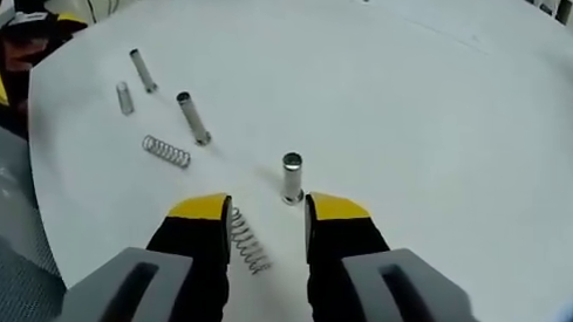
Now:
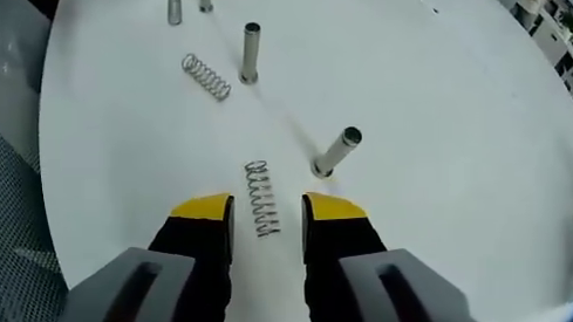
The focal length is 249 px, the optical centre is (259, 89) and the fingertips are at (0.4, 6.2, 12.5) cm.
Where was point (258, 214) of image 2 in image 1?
[245, 255]
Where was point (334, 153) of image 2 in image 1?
[291, 181]
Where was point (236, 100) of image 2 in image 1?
[197, 163]
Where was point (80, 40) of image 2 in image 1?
[58, 150]
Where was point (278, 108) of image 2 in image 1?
[237, 157]
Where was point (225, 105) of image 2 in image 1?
[190, 171]
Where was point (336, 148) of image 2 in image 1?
[288, 176]
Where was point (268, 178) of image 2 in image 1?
[245, 222]
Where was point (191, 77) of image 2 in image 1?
[154, 156]
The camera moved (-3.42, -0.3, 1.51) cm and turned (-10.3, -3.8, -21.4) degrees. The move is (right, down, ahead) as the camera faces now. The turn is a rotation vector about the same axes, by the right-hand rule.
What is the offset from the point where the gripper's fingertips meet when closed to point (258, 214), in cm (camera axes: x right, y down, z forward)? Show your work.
In image 1: (245, 255)
Lens distortion: too large to triangulate
Depth by eye ~ 14.8 cm
Right of the camera ~ -0.1 cm
Down from the camera ~ 8.2 cm
Offset = (right, down, depth) - fingertips = (-0.1, 8.2, 14.8) - (0.4, 6.2, 12.5) = (-0.5, 2.0, 2.3) cm
Between the fingers? no
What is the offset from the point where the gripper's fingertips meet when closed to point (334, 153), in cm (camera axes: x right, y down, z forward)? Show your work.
In image 1: (291, 181)
Lens distortion: too large to triangulate
Depth by eye ~ 14.2 cm
Right of the camera ~ 4.5 cm
Down from the camera ~ 3.9 cm
Offset = (right, down, depth) - fingertips = (4.5, 3.9, 14.2) - (0.4, 6.2, 12.5) = (4.1, -2.3, 1.7) cm
Between the fingers? no
